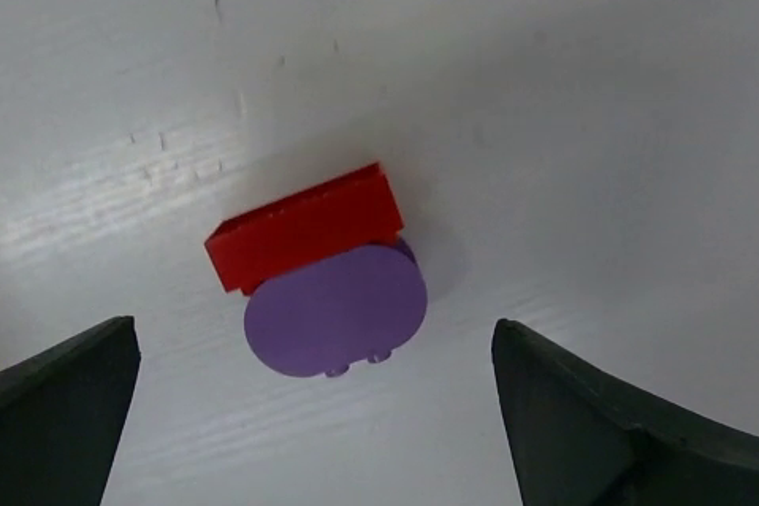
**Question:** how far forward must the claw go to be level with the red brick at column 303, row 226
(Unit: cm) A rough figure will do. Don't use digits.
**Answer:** Six centimetres

